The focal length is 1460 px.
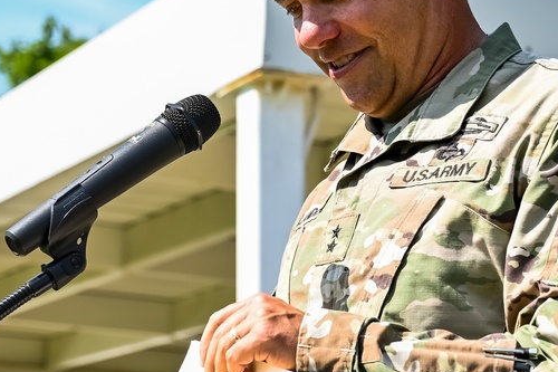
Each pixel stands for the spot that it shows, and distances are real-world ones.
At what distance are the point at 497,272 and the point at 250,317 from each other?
392mm

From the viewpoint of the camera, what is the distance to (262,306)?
6.41 feet

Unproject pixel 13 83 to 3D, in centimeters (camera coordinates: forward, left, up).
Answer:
(3099, 565, 219)

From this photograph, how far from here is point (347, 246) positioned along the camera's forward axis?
2.33m

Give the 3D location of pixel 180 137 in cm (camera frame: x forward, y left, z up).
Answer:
(225, 15, 7)

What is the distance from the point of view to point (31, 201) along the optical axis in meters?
6.33

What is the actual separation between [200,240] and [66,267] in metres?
5.48

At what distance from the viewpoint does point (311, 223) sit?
8.24 feet

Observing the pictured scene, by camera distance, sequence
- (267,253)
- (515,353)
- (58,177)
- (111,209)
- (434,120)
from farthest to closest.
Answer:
(111,209) > (58,177) > (267,253) > (434,120) > (515,353)

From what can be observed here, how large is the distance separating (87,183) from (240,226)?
243 centimetres

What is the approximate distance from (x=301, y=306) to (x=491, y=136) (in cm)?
43

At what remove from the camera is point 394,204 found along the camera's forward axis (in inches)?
90.0

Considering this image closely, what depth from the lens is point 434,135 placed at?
2324 mm

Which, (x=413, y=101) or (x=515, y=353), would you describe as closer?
(x=515, y=353)

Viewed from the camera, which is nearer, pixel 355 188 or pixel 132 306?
pixel 355 188

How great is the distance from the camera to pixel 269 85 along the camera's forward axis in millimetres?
4660

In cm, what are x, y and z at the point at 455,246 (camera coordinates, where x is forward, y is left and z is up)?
(213, -26, -9)

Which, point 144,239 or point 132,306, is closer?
point 144,239

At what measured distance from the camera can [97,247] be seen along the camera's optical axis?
324 inches

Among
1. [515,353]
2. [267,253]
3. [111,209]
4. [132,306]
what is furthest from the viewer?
[132,306]

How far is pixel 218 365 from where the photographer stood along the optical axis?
1931 mm

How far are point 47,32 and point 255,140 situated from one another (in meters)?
27.1

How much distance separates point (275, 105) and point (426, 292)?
258 cm
